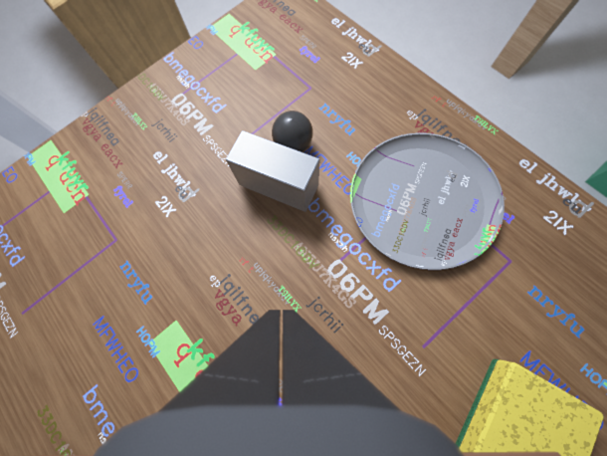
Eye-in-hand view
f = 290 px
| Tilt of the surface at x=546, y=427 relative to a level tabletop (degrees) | 0 |
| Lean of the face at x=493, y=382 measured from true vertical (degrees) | 1 |
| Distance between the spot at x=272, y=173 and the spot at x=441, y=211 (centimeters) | 16 |
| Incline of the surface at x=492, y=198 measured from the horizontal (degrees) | 29 |
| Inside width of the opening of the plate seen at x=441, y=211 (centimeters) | 13 |
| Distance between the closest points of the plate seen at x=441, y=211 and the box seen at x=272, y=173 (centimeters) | 3 |
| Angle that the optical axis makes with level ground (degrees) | 72 |
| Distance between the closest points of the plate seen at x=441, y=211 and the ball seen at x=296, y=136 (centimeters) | 5 |
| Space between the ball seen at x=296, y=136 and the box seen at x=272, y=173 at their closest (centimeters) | 1 |
